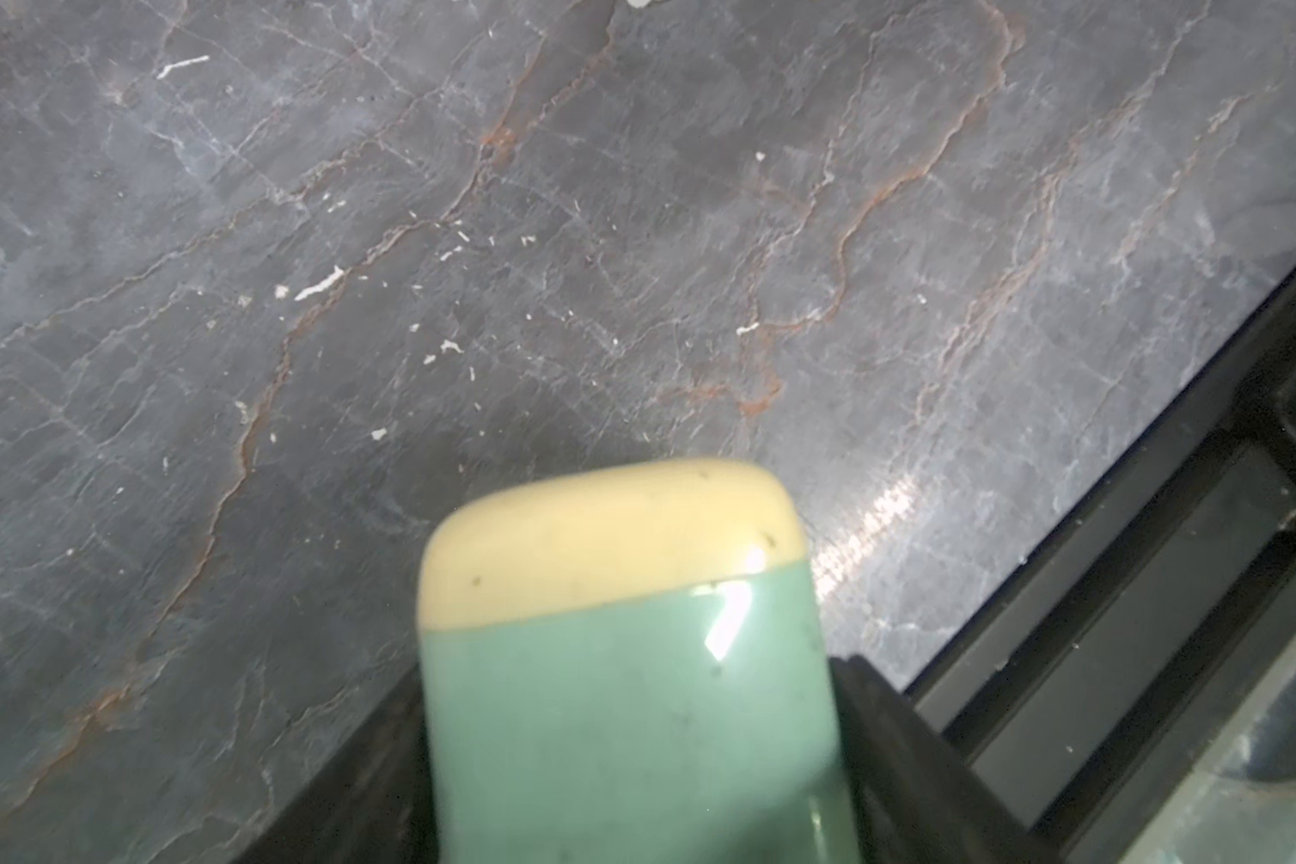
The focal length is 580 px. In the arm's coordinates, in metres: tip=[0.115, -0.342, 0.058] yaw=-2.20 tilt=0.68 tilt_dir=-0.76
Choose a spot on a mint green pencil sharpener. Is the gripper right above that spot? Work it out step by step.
Mint green pencil sharpener: pixel (635, 722)
Going straight down, the gripper lands at: (639, 678)
Offset right in the image ≈ -0.003 m
Offset up in the image ≈ 0.004 m
Image right, in the arm's axes = (cos(yaw), sin(yaw)) = (cos(-2.20), sin(-2.20)) = (-0.589, -0.808)
Image up, in the arm's axes = (-sin(yaw), cos(yaw)) = (0.808, -0.589)
Move = offset right × image right + offset up × image up = -0.003 × (-0.589, -0.808) + 0.004 × (0.808, -0.589) = (0.005, 0.000) m
New position = tip + move = (0.115, -0.342) + (0.005, 0.000) = (0.120, -0.342) m
Distance to move = √(0.005² + 0.000²) = 0.005 m
Lined up (within 0.02 m)? 0.005 < 0.02, so yes
